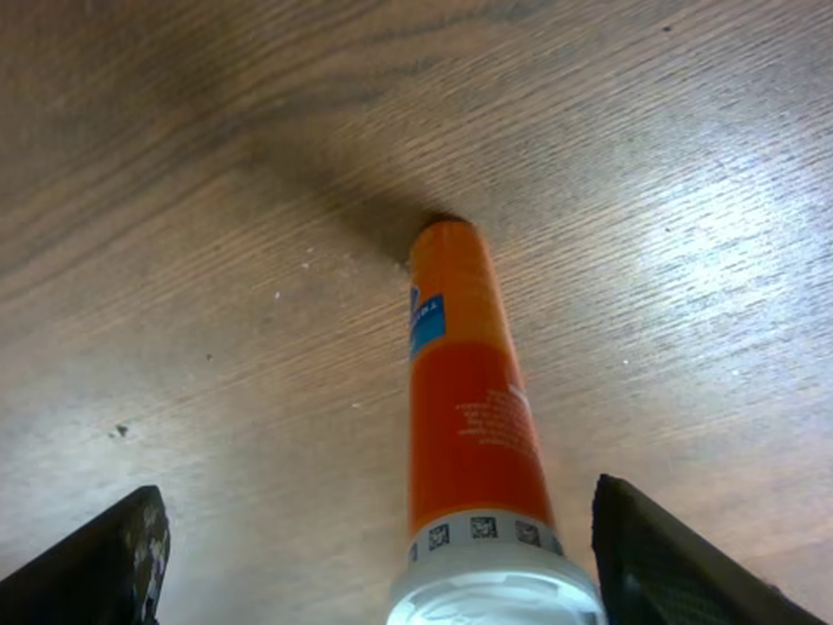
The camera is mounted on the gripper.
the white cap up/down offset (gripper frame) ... 0.5 cm down.
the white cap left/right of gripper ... Right.
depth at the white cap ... 8.8 cm.
